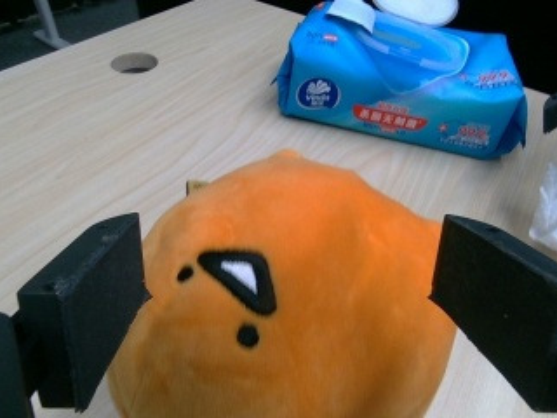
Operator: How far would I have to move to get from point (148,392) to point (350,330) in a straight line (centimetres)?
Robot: 5.8 centimetres
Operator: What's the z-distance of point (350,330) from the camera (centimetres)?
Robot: 11.0 centimetres
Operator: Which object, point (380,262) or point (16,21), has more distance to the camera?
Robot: Point (16,21)
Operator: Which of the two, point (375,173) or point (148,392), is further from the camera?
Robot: Point (375,173)
